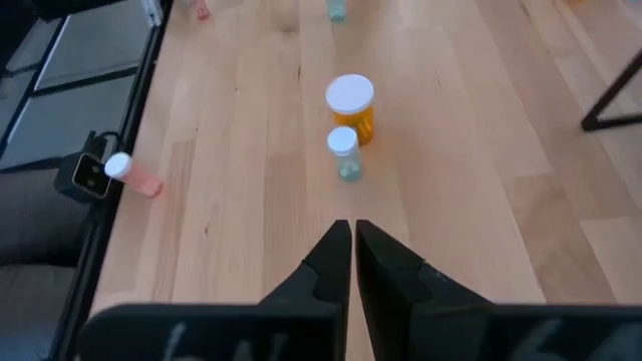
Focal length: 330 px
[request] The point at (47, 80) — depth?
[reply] It's roughly 94.0 in from the lens.
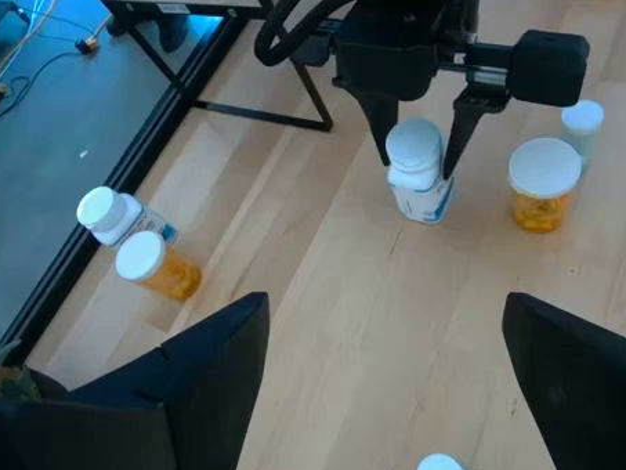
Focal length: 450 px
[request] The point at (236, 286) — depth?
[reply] It's roughly 16.5 in from the lens.
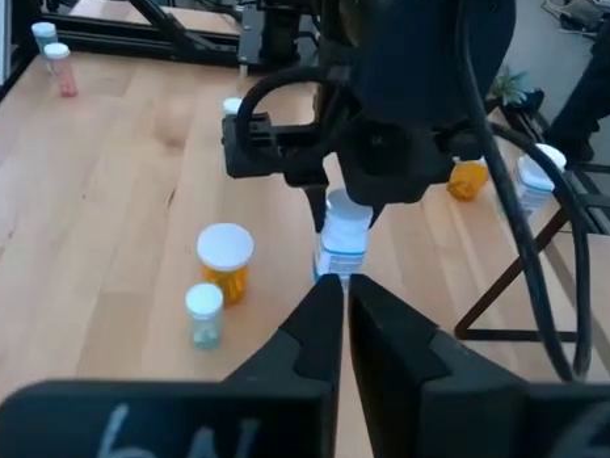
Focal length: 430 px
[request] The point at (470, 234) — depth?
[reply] It's roughly 19.2 in from the lens.
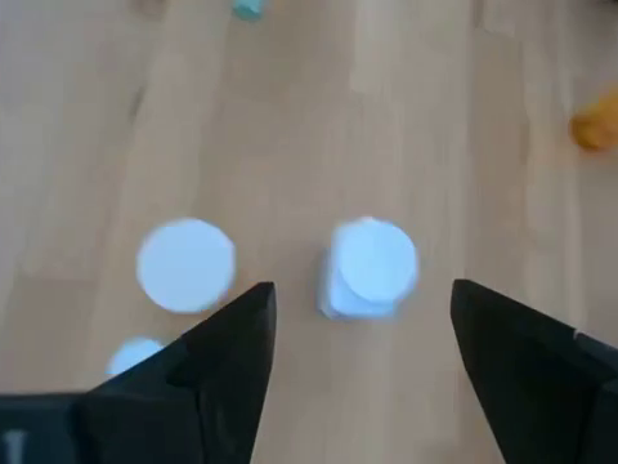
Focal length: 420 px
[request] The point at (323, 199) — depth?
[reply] It's roughly 11.4 in from the lens.
